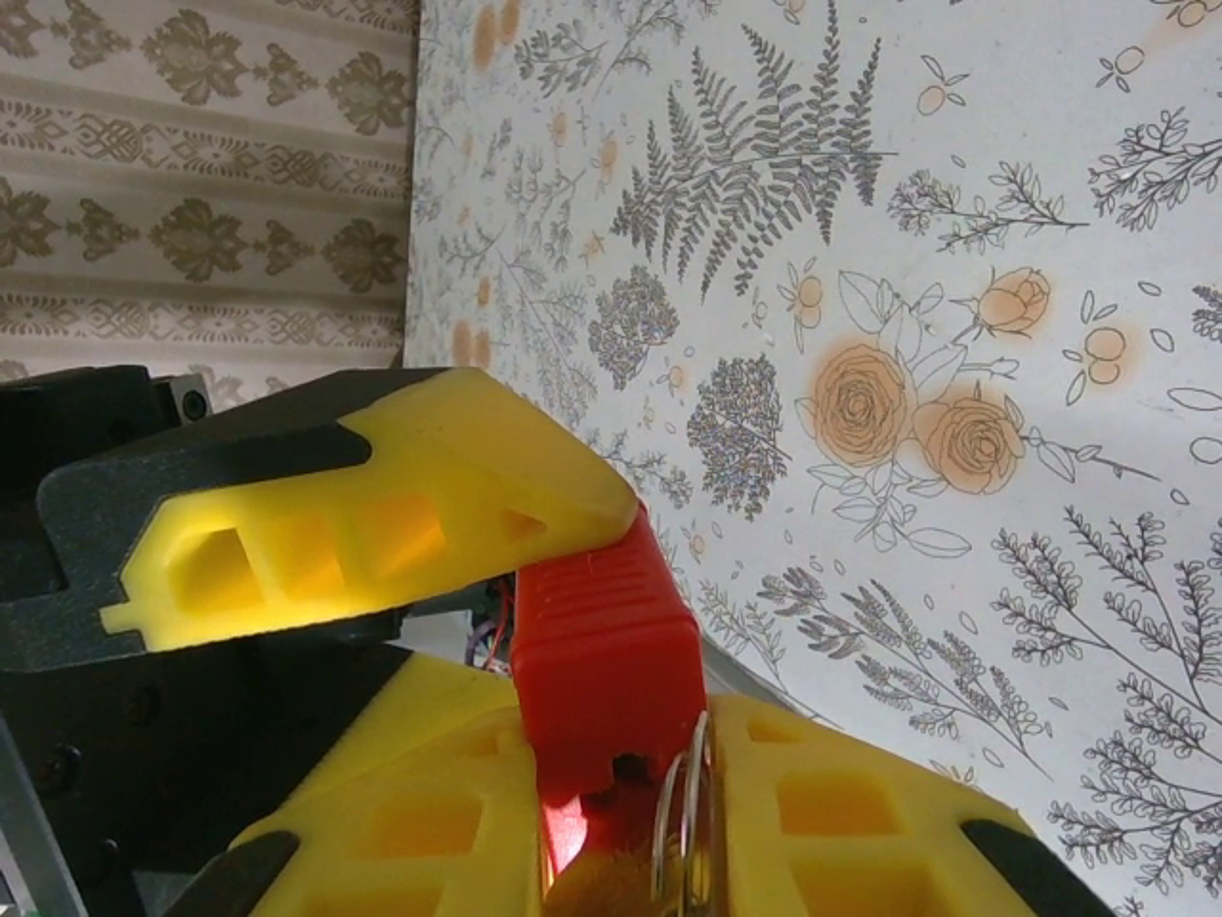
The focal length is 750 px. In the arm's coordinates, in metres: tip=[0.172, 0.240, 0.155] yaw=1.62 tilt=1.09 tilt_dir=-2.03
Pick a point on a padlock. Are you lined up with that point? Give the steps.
Padlock: pixel (602, 640)
Spot straight below the gripper: (1170, 608)
Error right in the picture ≈ 0.012 m, after correcting for the viewing angle (in raw pixels, the point is left of the landing spot)
Error up in the picture ≈ 0.016 m, after correcting for the viewing angle (in raw pixels, the point is below the landing spot)
Picture right, in the arm's axes = (cos(yaw), sin(yaw)) = (cos(1.62), sin(1.62)) = (-0.049, 0.999)
Picture up, in the arm's axes = (-sin(yaw), cos(yaw)) = (-0.999, -0.049)
Move = error right × picture right + error up × picture up = 0.012 × (-0.049, 0.999) + 0.016 × (-0.999, -0.049) = (-0.017, 0.011) m
Target = tip + move = (0.172, 0.240) + (-0.017, 0.011) = (0.155, 0.251) m
Length of the move = √((-0.017)² + 0.011²) = 0.02025 m
Lined up (within 0.02 m)? 0.02025 ≥ 0.02, so no
